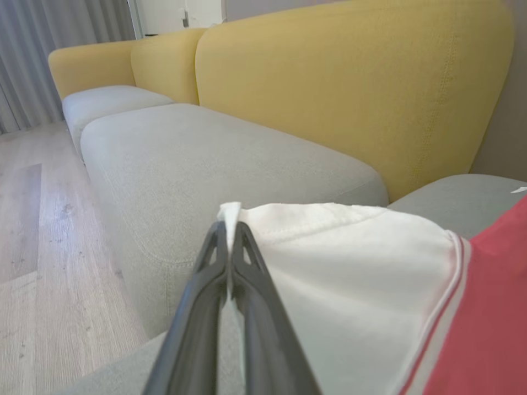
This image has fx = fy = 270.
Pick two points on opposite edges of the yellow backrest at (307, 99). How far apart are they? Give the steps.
Real span ≈ 110.3 cm
Edge pixels: (199, 99), (496, 99)
Span in pixels = 496 - 199 = 297 px
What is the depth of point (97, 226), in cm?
109.0
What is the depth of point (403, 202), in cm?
45.3
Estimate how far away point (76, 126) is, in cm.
134.6
